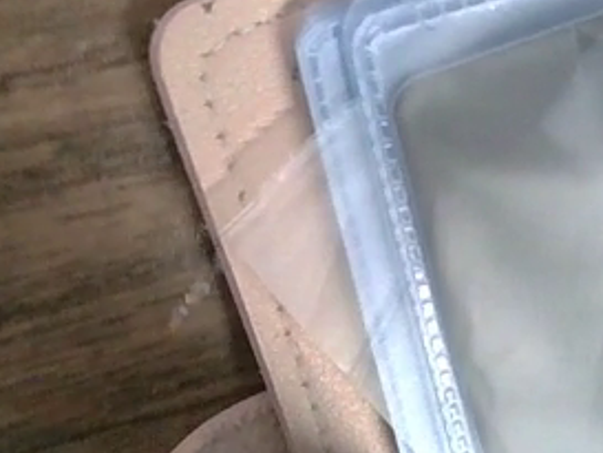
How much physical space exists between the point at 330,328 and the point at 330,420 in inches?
0.41

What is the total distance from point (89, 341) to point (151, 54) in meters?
0.027

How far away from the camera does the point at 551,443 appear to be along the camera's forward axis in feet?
0.311

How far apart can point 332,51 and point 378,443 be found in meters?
0.042

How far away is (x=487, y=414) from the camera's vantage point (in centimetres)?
9.2

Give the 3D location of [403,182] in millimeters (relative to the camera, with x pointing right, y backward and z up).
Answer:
(10, -84, 4)

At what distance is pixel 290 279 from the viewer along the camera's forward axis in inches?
3.37

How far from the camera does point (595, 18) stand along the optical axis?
81mm

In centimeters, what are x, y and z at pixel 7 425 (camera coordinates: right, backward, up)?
(-2.7, -8.2, -1.9)

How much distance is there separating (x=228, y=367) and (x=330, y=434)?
13mm

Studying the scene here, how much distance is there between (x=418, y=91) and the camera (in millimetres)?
81

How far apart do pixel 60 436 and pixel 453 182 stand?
0.045 metres

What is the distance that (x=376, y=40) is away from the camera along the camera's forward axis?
3.12 inches

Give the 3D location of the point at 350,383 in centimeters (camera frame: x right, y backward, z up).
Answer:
(0.5, -9.0, -1.6)

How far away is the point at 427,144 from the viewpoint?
3.25 inches

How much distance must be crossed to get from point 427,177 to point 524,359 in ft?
0.076

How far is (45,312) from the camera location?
0.080m

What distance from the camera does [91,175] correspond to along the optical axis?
7.8 centimetres
